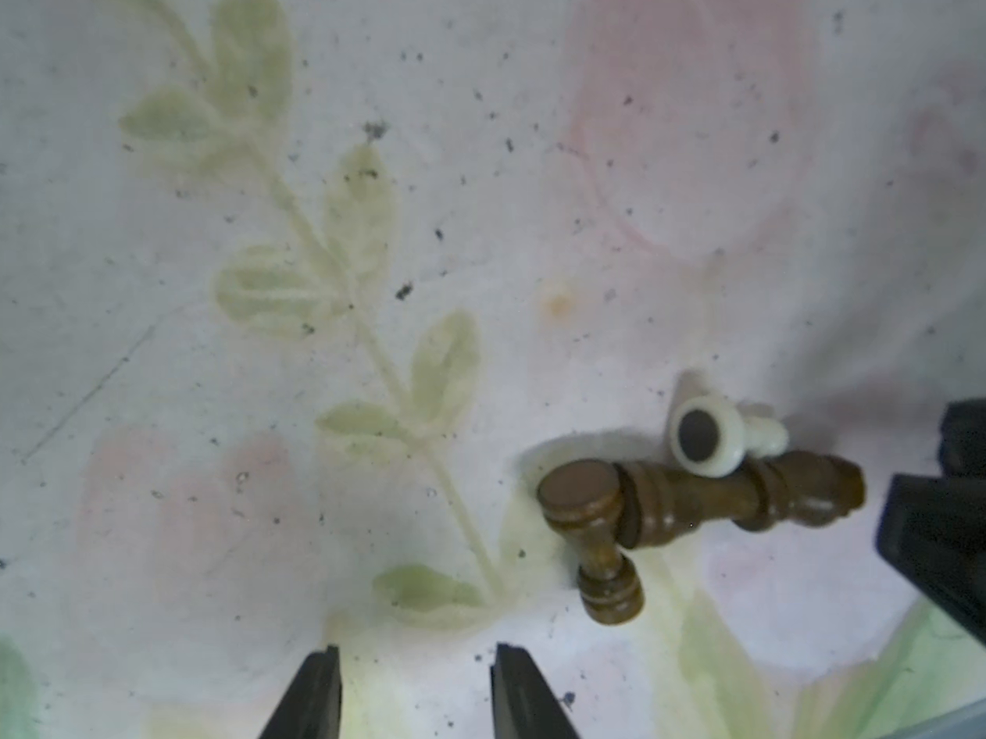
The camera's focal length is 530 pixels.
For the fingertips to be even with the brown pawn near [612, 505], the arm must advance 2.1 centimetres.
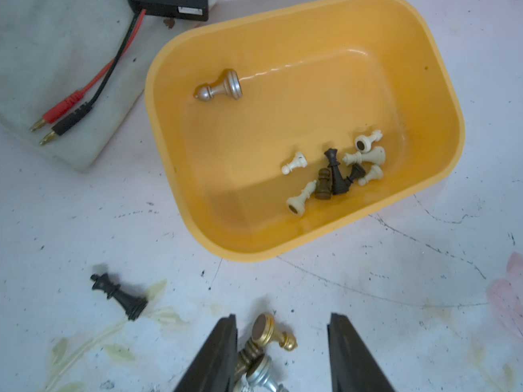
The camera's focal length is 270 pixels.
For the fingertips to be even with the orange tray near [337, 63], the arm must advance 24.3 centimetres.
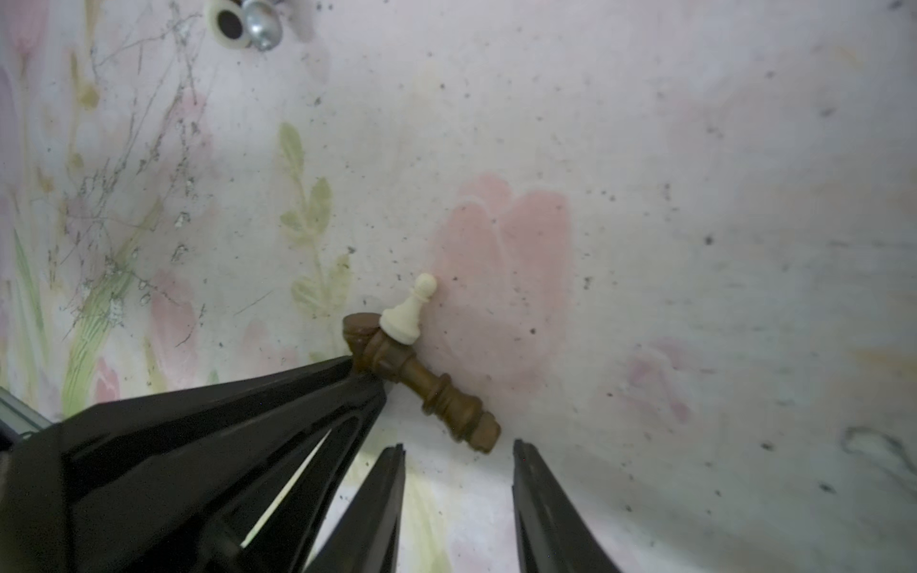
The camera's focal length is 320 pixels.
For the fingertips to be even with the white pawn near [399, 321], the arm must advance 3.6 centimetres.
